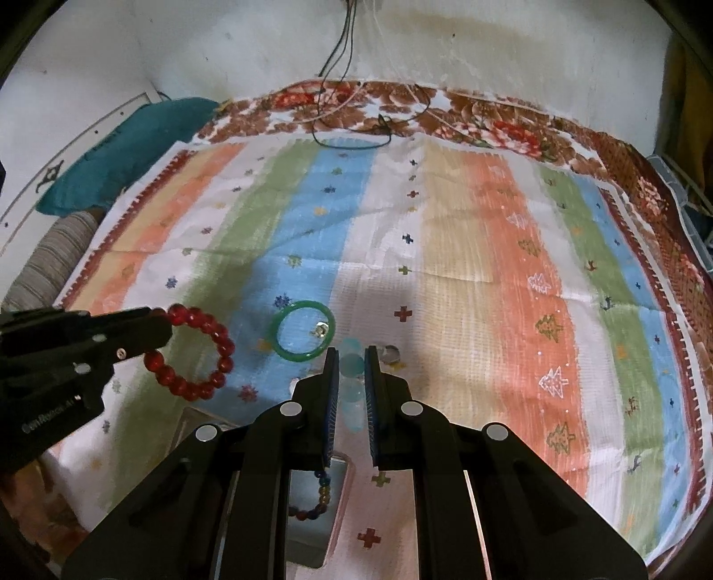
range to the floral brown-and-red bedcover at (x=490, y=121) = 23 inches
